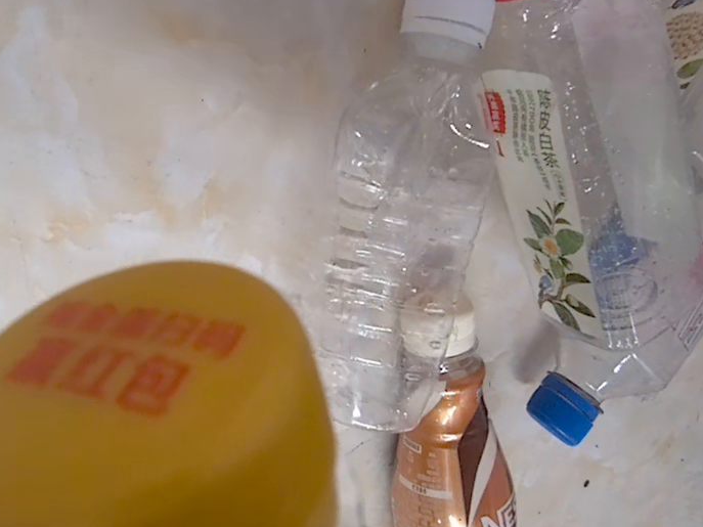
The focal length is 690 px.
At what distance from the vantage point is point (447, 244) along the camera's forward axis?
0.329 metres

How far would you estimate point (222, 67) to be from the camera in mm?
236

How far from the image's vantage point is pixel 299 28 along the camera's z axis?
24.8 centimetres

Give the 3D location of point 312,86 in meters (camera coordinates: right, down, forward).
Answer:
(-0.017, -0.063, 0.259)

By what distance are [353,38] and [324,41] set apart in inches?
0.49

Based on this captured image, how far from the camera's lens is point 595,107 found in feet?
0.883

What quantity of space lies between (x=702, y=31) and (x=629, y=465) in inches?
11.34

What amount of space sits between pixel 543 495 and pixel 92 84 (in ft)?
1.210

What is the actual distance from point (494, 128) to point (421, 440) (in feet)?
0.437

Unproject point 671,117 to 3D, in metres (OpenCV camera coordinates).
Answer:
(0.121, -0.053, 0.287)

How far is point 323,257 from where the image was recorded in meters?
0.290

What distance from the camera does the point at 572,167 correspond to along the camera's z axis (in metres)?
0.273

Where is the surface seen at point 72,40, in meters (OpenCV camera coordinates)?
(-0.088, -0.065, 0.204)

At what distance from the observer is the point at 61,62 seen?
0.204m

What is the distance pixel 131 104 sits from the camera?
221 mm

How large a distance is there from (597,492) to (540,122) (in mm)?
304

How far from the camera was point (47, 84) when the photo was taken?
0.669 ft
